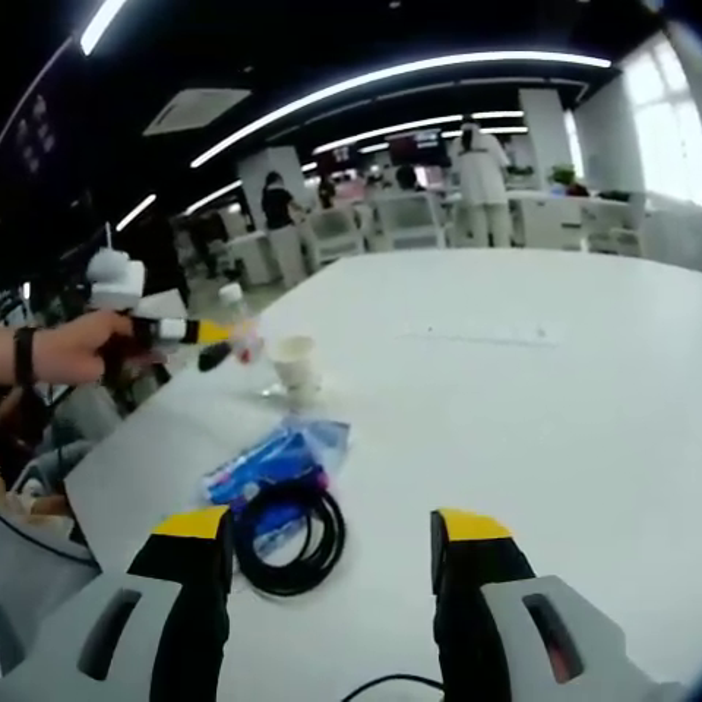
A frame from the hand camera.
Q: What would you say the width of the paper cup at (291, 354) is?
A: 50 mm
